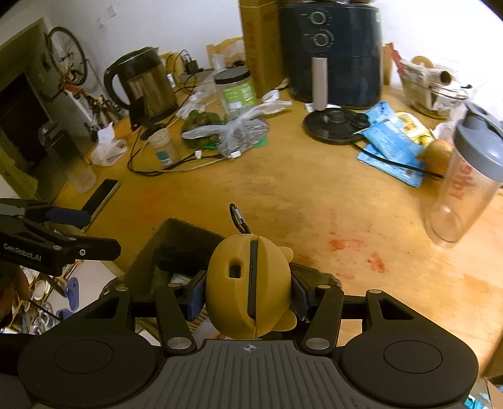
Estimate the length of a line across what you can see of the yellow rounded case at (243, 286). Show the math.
Physical size ≈ 4.2 cm
Edge pixels: (205, 288), (291, 284)
Size in pixels = sqrt((291 - 205)^2 + (288 - 284)^2) = 86 px
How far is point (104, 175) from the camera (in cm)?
57.9
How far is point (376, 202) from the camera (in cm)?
32.6
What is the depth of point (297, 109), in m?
0.54
